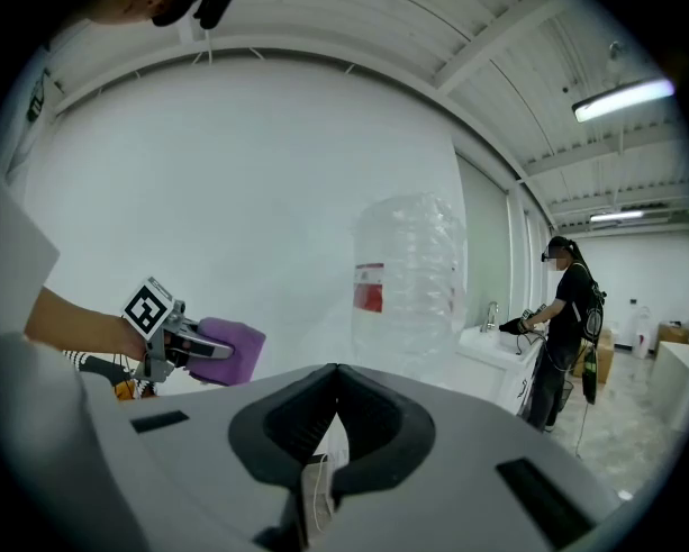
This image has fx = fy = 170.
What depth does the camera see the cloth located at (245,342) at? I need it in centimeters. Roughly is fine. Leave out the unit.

27

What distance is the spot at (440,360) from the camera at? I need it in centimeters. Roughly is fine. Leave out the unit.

31

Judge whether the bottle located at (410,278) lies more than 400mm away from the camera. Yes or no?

No.

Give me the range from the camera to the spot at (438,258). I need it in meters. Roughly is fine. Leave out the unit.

0.31

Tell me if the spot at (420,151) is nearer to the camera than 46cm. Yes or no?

No.

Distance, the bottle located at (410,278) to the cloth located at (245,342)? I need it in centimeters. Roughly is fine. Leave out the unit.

33

